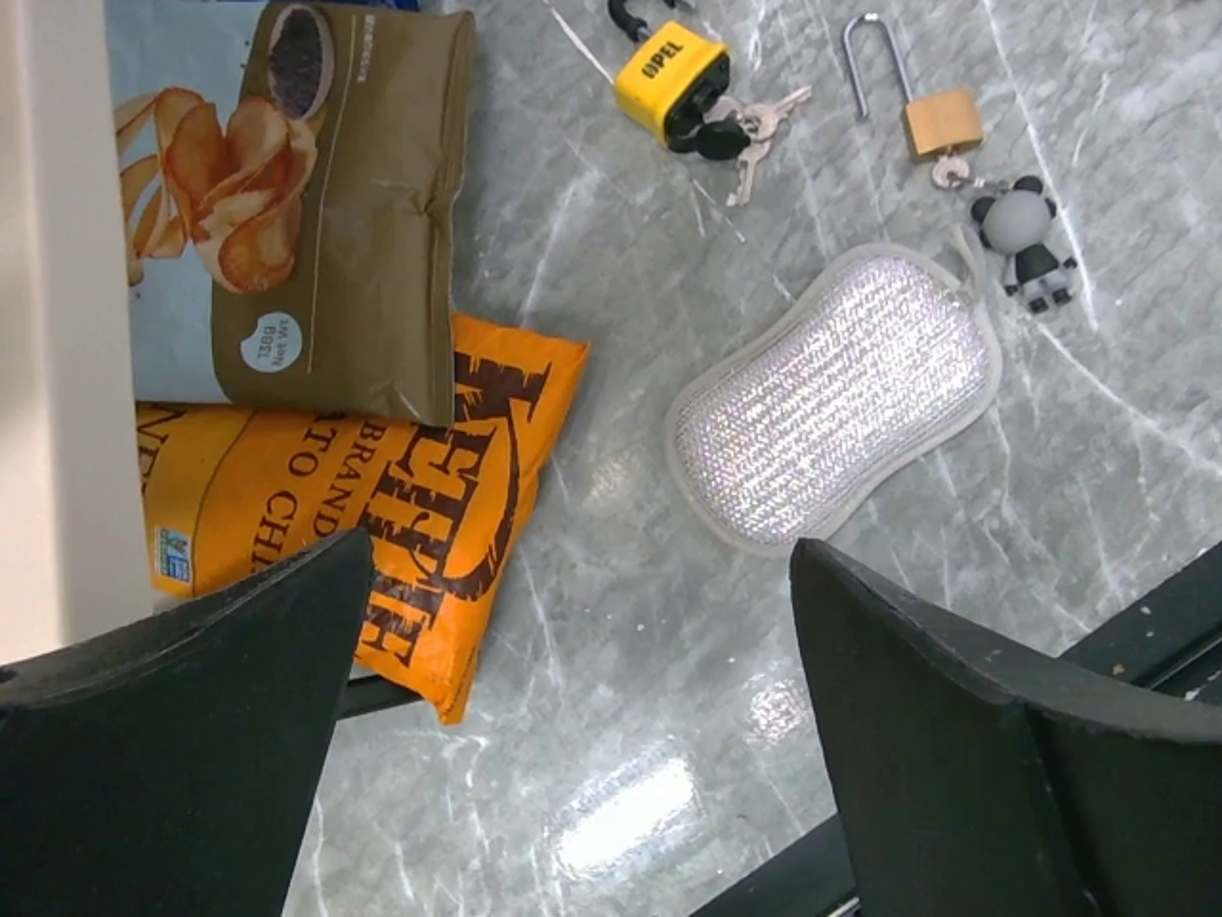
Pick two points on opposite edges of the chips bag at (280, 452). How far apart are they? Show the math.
Actual span ≈ 17.5 cm
Edge pixels: (145, 405), (518, 535)
Span in pixels = √((518 - 145)² + (535 - 405)²) = 395 px
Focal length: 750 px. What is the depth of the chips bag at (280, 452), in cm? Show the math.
Distance = focal length × actual span / span in pixels = 750 × 17.5 / 395 = 33.2 cm
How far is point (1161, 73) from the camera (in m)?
0.338
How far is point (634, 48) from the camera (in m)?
0.373
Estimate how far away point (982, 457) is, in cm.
33.6
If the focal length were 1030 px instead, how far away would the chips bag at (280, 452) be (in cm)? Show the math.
Distance = focal length × actual span / span in pixels = 1030 × 17.5 / 395 = 45.6 cm
